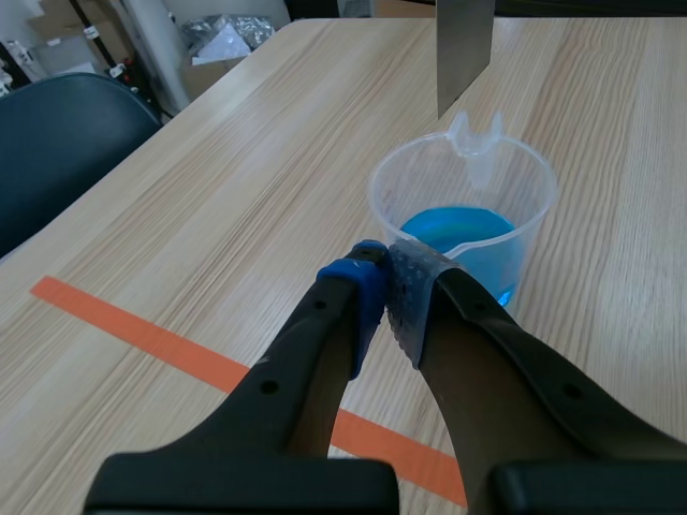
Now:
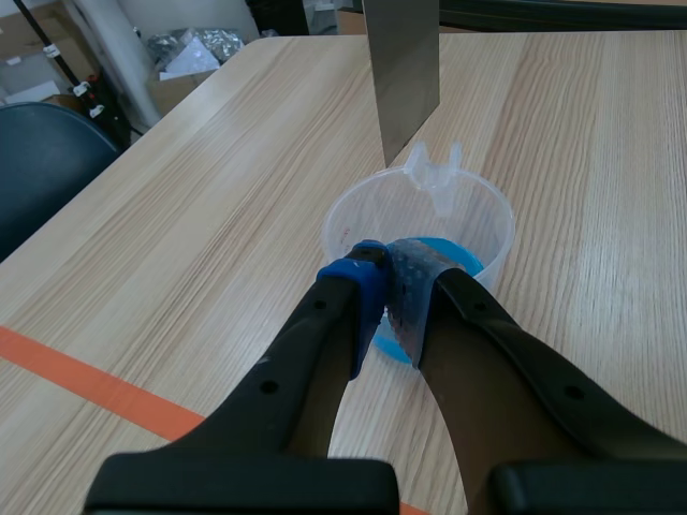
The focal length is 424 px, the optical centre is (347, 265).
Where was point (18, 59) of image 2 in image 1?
[58, 40]
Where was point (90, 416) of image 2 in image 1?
[136, 360]
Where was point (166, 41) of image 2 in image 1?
[200, 27]
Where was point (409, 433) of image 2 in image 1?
hidden
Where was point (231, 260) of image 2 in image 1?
[269, 225]
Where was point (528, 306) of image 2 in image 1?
[560, 276]
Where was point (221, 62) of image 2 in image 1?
[252, 49]
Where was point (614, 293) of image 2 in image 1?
[647, 267]
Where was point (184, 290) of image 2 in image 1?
[224, 250]
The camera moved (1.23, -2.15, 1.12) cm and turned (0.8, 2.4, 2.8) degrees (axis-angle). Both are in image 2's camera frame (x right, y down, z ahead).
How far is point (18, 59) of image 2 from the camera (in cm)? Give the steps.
Match in image 1: (58, 40)
Lens distortion: small
With the camera's turn undone = (58, 40) rotated by (-0.8, -2.4, -2.8) degrees = (23, 56)
Shift in x = 23 - 18 = 5 px, too small to triangulate
Depth by eye ≈ 186.8 cm
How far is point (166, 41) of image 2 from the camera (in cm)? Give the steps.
Match in image 1: (200, 27)
Lens distortion: small
With the camera's turn undone = (200, 27) rotated by (-0.8, -2.4, -2.8) degrees = (170, 39)
Shift in x = 170 - 166 = 4 px, too small to triangulate
Depth by eye ≈ 210.2 cm
